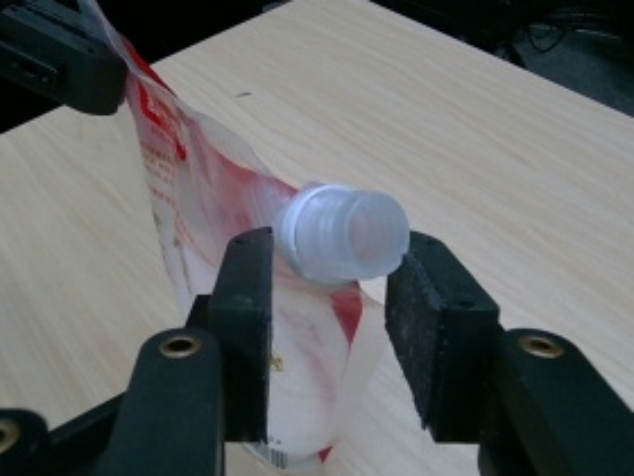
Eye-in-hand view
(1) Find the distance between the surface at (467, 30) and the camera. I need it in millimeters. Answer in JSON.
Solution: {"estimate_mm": 1508}
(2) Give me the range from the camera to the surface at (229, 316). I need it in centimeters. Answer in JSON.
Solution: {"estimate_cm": 7.1}
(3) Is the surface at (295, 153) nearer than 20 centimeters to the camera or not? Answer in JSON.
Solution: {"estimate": false}
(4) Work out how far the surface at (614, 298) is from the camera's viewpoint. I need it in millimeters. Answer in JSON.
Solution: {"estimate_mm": 318}
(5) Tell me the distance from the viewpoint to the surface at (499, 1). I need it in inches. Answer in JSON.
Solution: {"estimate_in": 58.5}
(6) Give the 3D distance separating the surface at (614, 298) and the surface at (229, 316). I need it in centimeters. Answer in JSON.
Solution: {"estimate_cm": 31.8}
